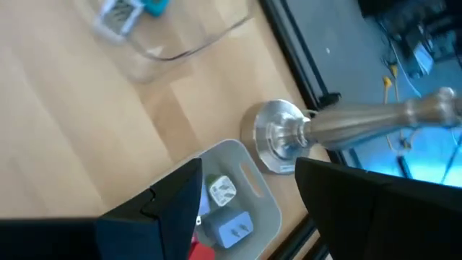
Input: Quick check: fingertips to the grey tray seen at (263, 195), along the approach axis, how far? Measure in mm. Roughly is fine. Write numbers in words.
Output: One hundred fifty-eight millimetres.
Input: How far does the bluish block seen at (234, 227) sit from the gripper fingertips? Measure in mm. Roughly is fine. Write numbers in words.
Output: Two hundred four millimetres.
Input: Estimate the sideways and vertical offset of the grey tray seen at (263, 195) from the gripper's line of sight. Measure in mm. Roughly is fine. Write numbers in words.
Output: Right: thirty-two millimetres, down: one hundred thirty-two millimetres.
